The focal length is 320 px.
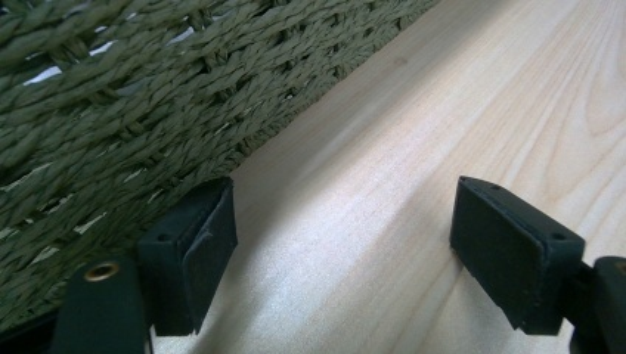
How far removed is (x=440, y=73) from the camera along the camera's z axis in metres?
0.144

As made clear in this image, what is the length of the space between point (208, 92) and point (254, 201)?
0.041m

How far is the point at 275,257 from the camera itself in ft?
0.342

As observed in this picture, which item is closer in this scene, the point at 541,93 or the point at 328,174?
the point at 328,174

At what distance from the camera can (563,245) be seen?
59 mm

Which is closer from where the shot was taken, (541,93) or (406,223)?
(406,223)

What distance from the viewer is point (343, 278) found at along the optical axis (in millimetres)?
101

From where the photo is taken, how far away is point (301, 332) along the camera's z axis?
9.4cm

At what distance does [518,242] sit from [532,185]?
6.5 centimetres

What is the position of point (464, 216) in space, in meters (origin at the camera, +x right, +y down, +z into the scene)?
(0.040, 0.010, 0.085)

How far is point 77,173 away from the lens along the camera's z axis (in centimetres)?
7.6

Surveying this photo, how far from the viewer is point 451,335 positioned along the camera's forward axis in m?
0.093

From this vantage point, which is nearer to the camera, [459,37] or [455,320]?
[455,320]

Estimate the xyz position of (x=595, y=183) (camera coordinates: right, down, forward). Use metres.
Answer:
(0.105, 0.002, 0.118)

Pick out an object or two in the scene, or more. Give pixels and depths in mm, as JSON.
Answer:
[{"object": "basket wall", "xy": [111, 111], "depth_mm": 73}]

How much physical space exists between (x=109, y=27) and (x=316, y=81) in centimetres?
7.8

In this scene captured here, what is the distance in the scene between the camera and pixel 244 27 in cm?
8.7
